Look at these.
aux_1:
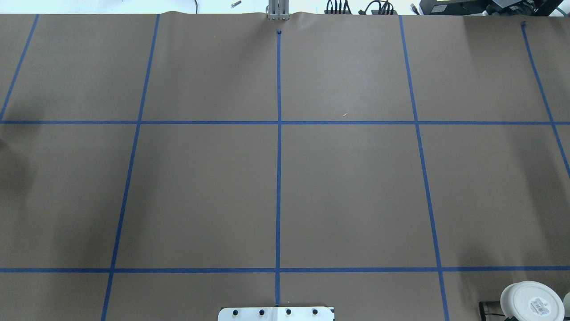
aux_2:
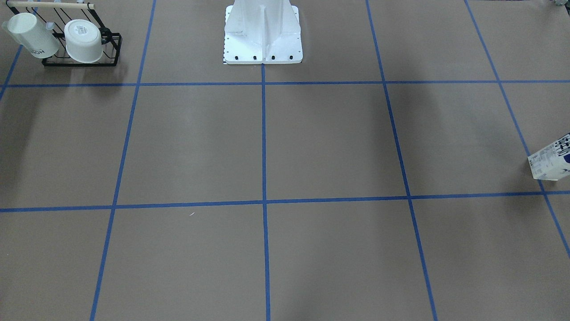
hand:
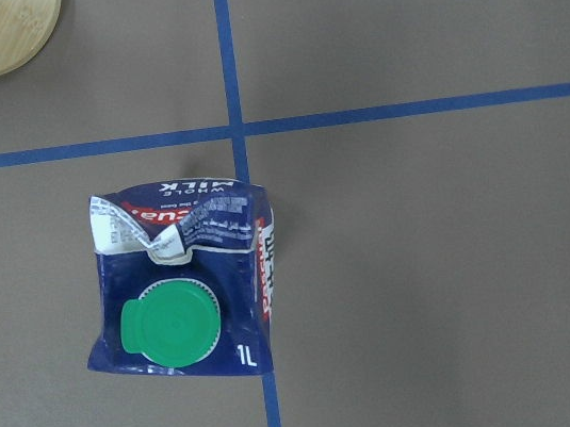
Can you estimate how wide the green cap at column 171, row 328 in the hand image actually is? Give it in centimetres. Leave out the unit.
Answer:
4
